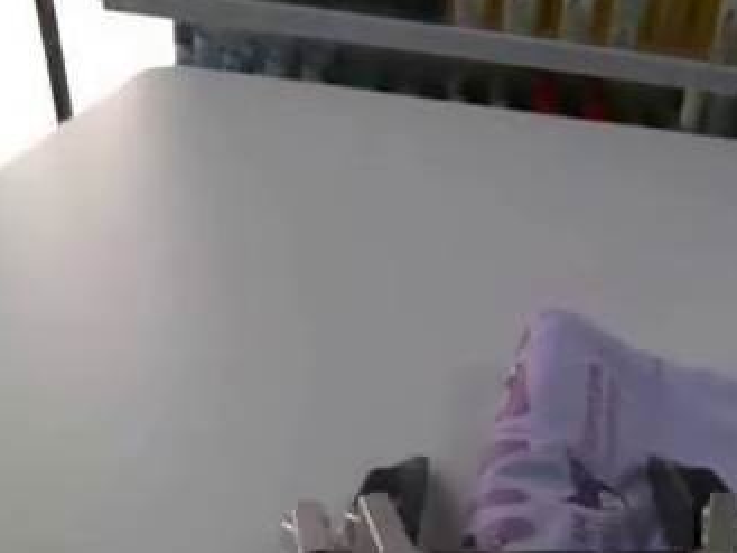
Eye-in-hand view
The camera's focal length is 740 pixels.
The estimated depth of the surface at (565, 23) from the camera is 99.5 centimeters.
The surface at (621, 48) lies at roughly 99.5 centimeters from the camera.
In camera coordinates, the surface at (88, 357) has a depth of 28.9 centimeters.
